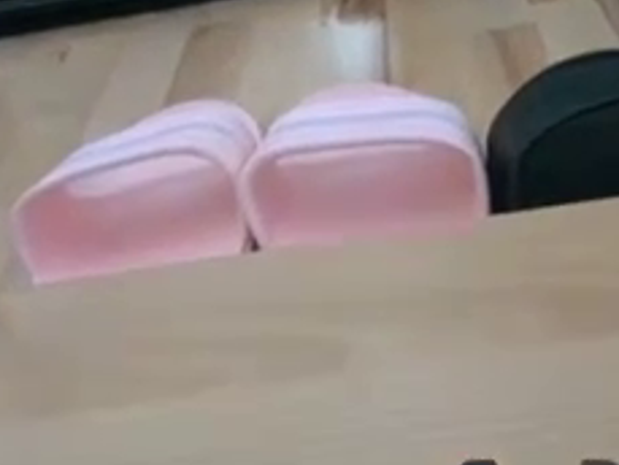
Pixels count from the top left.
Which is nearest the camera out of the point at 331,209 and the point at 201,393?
The point at 201,393 is closest.
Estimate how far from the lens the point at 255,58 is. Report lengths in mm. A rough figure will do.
I'd estimate 611 mm.
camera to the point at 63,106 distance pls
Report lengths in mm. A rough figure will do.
Looks like 611 mm.
